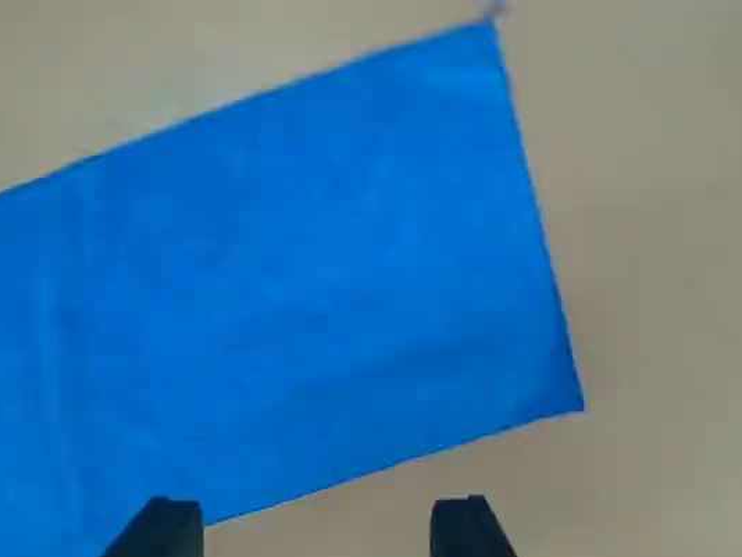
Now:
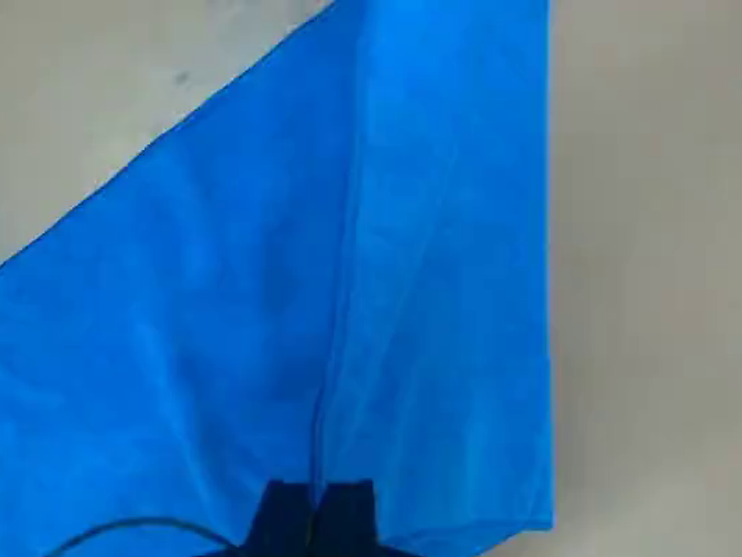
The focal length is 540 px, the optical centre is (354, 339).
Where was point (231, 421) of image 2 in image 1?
[86, 363]
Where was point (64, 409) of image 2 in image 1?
out of view
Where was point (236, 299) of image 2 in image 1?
[112, 279]
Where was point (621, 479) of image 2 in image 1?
[362, 486]
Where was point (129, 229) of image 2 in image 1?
[50, 212]
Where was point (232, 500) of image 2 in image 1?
[73, 421]
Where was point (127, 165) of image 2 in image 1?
[60, 171]
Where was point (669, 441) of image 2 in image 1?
[401, 466]
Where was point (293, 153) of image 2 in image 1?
[174, 194]
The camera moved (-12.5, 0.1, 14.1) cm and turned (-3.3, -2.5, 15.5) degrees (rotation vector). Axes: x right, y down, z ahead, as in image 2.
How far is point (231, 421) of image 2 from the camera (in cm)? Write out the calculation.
Match in image 1: (86, 363)
Lens distortion: small
With the camera's turn undone = (86, 363) rotated by (3.3, 2.5, -15.5) degrees = (127, 398)
Shift in x = 127 - 231 = -104 px
Pixels from centre = 127 - 354 = -227 px
Depth = (focal length * move right - pixels from centre * move ahead) / shift = (540 * (-12.5) - (-227) * 14.1) / (-104) = (-6750 - (-3200.7)) / (-104) = -3549.3 / (-104) = 34.1 cm
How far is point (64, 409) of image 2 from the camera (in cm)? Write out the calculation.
Match in image 1: out of view, so can't triangulate
Depth ~ 32.9 cm
